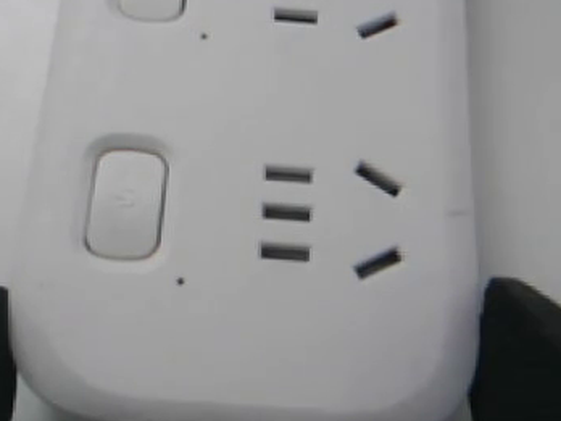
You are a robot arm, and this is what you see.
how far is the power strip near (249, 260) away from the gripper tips 2.4 cm.
